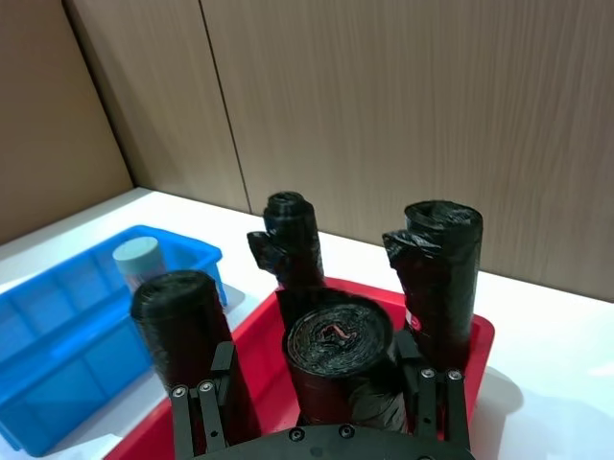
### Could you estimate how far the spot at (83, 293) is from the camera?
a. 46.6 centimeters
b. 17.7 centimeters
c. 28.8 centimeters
a. 46.6 centimeters

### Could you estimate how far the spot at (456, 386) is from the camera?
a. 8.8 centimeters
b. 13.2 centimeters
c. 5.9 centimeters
b. 13.2 centimeters

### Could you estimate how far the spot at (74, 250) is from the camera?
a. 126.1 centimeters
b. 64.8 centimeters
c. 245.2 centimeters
b. 64.8 centimeters

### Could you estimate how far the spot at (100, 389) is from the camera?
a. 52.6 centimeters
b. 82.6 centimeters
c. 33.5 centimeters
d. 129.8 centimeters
c. 33.5 centimeters

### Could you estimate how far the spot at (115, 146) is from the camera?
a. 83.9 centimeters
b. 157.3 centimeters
a. 83.9 centimeters

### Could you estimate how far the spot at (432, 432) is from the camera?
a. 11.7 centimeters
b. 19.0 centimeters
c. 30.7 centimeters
a. 11.7 centimeters

